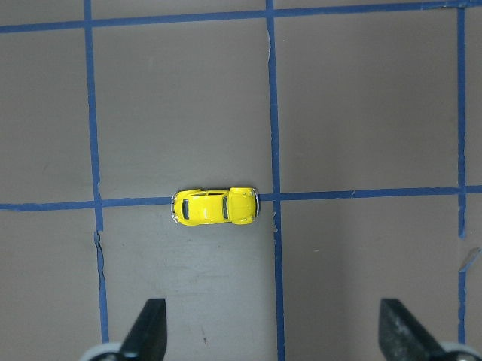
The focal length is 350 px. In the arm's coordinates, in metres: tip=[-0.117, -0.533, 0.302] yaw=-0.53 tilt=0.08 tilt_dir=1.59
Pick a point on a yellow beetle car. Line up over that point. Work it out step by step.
Yellow beetle car: at (194, 207)
Going straight down, the gripper lands at: (262, 215)
Error right in the image ≈ -0.085 m
Error up in the image ≈ 0.015 m
Image right, in the arm's axes = (cos(yaw), sin(yaw)) = (cos(-0.53), sin(-0.53)) = (0.863, -0.506)
Image up, in the arm's axes = (-sin(yaw), cos(yaw)) = (0.506, 0.863)
Move = error right · image right + error up · image up = -0.085 · (0.863, -0.506) + 0.015 · (0.506, 0.863) = (-0.066, 0.056) m
Goal = tip + move = (-0.117, -0.533) + (-0.066, 0.056) = (-0.183, -0.477) m
Distance to move = √((-0.066)² + 0.056²) = 0.087 m
Lined up already (within 0.02 m)? 0.087 ≥ 0.02, so no
